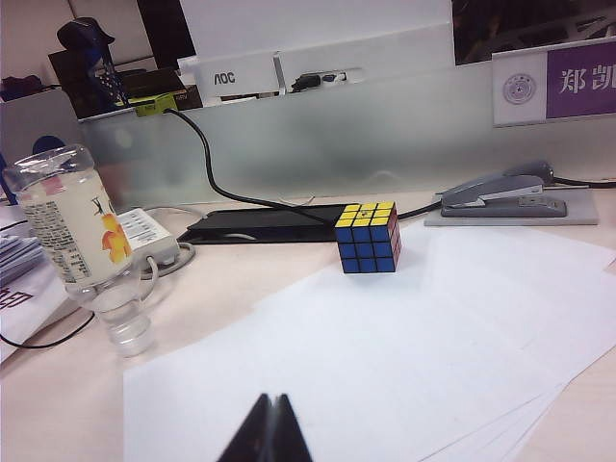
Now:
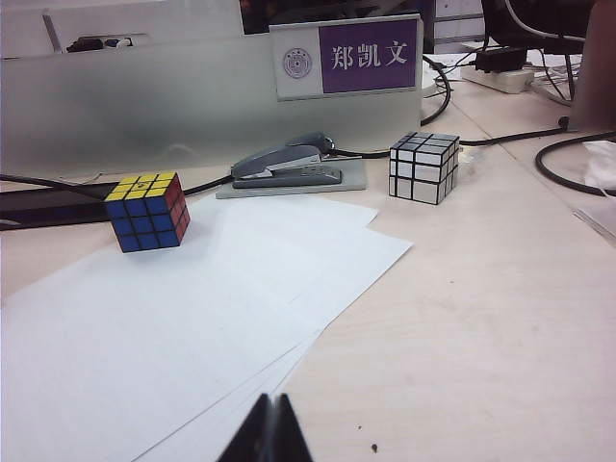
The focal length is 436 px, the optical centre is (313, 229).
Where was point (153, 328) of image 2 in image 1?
[383, 352]
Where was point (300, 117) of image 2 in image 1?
[516, 144]
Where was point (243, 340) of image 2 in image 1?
[477, 380]
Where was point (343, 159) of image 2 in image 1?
[565, 188]
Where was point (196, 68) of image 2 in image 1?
[411, 100]
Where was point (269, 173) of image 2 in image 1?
[482, 203]
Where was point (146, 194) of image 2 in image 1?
[371, 223]
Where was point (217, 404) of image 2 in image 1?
[458, 442]
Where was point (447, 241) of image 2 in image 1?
out of view
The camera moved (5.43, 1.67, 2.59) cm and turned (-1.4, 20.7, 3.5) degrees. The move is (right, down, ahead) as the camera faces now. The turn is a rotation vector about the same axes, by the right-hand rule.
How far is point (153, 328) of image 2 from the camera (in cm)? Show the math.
Same point in image 1: (383, 352)
Lens distortion: small
Without the rotation = (383, 352) rotated by (1.4, -20.7, -3.5) degrees = (231, 341)
Parallax in x = 231 − 153 = 78 px
Pixels from centre = 231 − 313 = -82 px
Depth = (focal length × move right − pixels from centre × move ahead) ÷ parallax = (436 × 5.43 − (-82) × 2.59) ÷ 78 = (2367.48 − (-212.38)) ÷ 78 = 2579.86 ÷ 78 = 33.1 cm
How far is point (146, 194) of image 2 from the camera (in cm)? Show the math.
Same point in image 1: (371, 223)
Lens distortion: small
Without the rotation = (371, 223) rotated by (1.4, -20.7, -3.5) degrees = (211, 213)
Parallax in x = 211 − 146 = 65 px
Pixels from centre = 211 − 313 = -102 px
Depth = (focal length × move right − pixels from centre × move ahead) ÷ parallax = (436 × 5.43 − (-102) × 2.59) ÷ 65 = (2367.48 − (-264.18)) ÷ 65 = 2631.66 ÷ 65 = 40.5 cm
